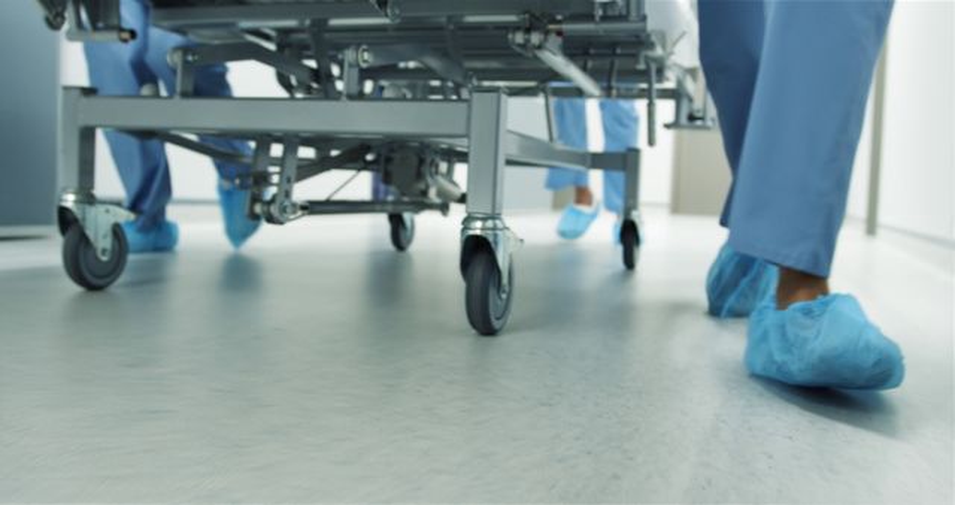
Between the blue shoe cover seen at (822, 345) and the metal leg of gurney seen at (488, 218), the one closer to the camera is the blue shoe cover.
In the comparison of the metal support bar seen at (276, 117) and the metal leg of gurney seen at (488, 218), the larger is the metal support bar.
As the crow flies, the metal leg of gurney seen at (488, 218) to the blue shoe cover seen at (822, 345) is 0.57 meters.
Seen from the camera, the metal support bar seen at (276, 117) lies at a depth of 2.00 meters.
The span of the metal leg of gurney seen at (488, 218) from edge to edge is 0.05 meters.
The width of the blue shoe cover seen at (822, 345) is 0.11 meters.
